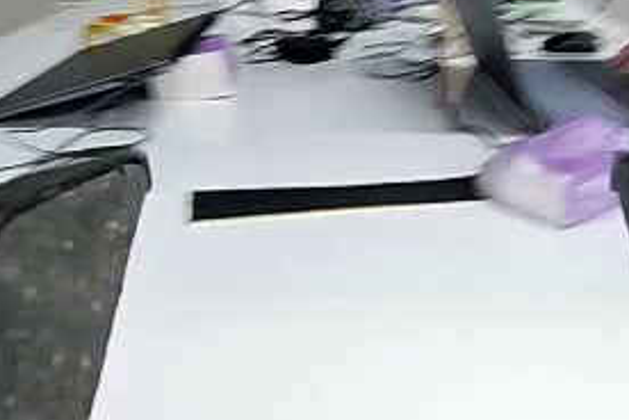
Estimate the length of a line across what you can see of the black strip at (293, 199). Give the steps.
Actual size: about 25.0 cm
Endpoints: (191, 206), (476, 189)
Size in the image = sqrt((476 - 191)^2 + (206 - 189)^2) = 286 px
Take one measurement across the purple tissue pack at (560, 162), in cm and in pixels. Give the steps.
Actual size: about 9.9 cm
Endpoints: (537, 221), (579, 117)
Size in the image = sqrt((579 - 537)^2 + (221 - 117)^2) = 112 px
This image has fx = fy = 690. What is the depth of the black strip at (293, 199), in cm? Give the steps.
Depth = focal length * actual size / size in the image = 690 * 25.0 / 286 = 60.3 cm
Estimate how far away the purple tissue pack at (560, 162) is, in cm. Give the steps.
Depth = focal length * actual size / size in the image = 690 * 9.9 / 112 = 61.0 cm
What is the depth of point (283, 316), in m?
0.441
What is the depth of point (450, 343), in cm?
41.8
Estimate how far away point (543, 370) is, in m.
0.396
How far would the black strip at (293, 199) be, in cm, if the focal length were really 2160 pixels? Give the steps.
Depth = focal length * actual size / size in the image = 2160 * 25.0 / 286 = 188.8 cm
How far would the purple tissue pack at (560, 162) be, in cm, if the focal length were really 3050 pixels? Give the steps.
Depth = focal length * actual size / size in the image = 3050 * 9.9 / 112 = 269.6 cm
